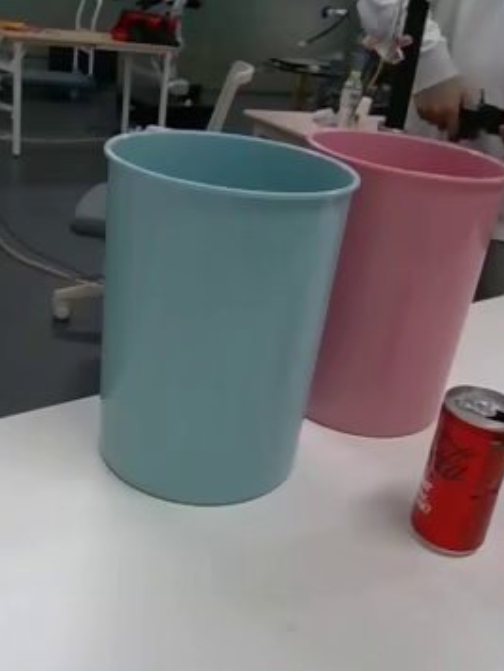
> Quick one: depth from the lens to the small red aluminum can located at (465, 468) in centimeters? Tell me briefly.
Close to 43 centimetres.
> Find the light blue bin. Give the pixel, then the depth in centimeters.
(214, 311), 39 centimetres
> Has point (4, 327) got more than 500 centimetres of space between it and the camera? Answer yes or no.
No.
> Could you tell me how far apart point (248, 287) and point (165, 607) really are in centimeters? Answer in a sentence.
I'd say 17 centimetres.
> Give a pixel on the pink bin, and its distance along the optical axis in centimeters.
(404, 281), 51 centimetres
